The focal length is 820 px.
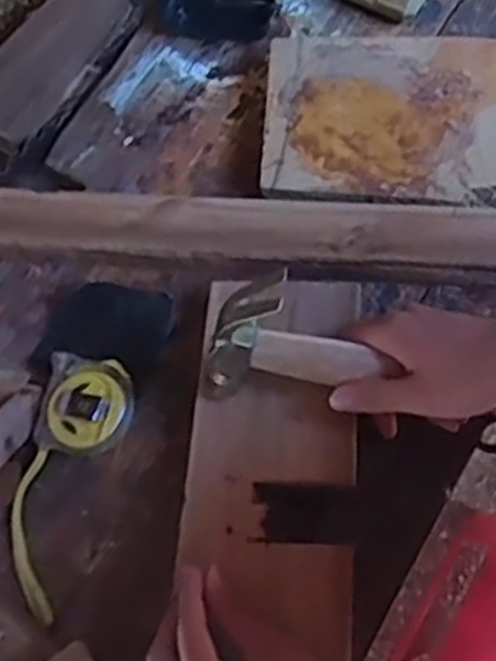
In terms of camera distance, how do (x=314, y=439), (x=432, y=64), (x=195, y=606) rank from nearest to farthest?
(x=195, y=606)
(x=314, y=439)
(x=432, y=64)

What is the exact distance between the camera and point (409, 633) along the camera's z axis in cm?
135.8

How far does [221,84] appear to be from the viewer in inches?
29.44

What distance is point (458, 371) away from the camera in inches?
21.22

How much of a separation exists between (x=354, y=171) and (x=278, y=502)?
0.854ft

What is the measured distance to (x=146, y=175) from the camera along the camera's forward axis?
731 millimetres

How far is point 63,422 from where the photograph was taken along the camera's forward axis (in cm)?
63.8

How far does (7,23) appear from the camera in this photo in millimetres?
1005

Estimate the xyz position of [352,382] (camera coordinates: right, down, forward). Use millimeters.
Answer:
(72, 34, 569)

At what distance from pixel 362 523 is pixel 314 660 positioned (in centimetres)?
12.8

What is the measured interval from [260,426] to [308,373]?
61mm

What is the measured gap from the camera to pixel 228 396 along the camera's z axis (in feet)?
2.01

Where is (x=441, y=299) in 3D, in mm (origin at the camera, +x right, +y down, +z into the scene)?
(155, -25, 650)

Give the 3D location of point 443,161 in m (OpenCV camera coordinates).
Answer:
(0.159, -0.136, 0.644)

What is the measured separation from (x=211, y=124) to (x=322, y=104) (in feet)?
0.37

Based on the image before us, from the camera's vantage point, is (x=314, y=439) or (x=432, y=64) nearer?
(x=314, y=439)

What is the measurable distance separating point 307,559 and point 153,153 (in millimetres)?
372

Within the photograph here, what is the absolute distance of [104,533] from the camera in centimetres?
63.8

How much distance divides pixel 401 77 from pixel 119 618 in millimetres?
464

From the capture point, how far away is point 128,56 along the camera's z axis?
779 millimetres

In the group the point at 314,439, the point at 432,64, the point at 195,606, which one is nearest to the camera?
the point at 195,606

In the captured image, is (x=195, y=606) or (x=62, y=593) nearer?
(x=195, y=606)
